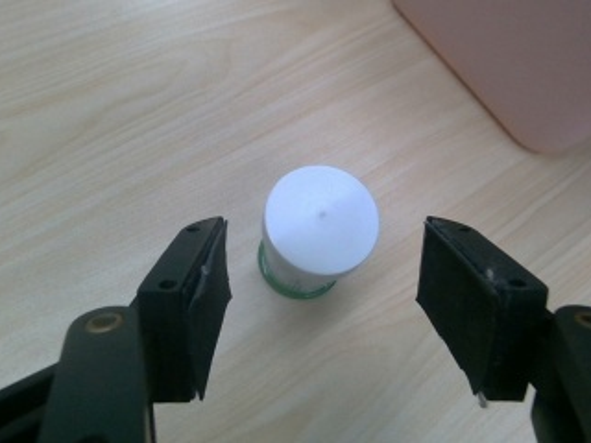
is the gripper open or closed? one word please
open

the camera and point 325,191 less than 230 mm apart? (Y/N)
Y

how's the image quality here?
a bit soft and grainy

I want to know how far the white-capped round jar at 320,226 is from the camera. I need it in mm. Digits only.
135

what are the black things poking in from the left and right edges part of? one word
gripper

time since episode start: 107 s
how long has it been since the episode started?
it's been 107 s since the episode started.

